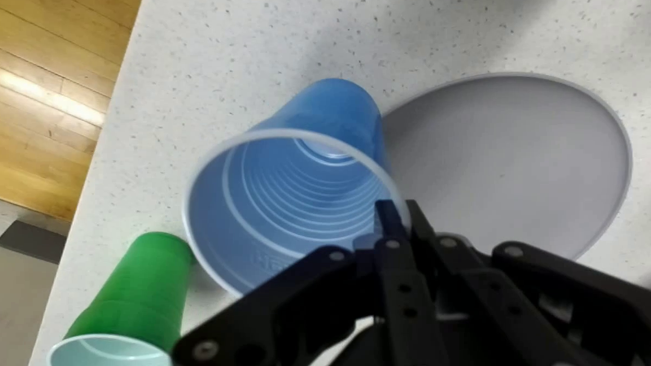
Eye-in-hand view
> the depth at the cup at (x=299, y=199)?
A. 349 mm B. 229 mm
B.
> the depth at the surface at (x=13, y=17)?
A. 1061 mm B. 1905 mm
A.
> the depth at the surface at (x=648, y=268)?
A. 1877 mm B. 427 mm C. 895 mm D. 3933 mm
B.
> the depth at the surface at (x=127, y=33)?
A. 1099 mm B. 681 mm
A.
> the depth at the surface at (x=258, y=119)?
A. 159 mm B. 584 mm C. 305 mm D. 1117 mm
C.
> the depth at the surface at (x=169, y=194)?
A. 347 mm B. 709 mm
A.
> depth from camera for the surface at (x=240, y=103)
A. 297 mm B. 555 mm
A.
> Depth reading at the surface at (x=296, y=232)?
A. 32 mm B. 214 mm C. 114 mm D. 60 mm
B.
